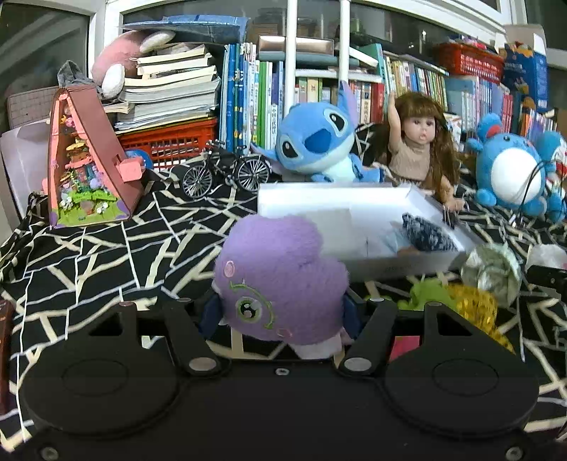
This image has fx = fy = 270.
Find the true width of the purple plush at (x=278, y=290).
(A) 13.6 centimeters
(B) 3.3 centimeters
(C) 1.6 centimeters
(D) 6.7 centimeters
(D) 6.7 centimeters
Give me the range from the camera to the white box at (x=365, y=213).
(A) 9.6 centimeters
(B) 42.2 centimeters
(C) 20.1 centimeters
(B) 42.2 centimeters
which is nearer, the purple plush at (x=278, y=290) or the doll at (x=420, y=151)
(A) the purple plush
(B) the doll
(A) the purple plush
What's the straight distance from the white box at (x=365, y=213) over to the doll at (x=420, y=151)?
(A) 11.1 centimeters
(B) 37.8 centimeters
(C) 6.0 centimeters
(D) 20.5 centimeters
(D) 20.5 centimeters
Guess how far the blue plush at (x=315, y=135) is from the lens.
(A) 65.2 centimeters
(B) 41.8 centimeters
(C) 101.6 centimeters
(B) 41.8 centimeters
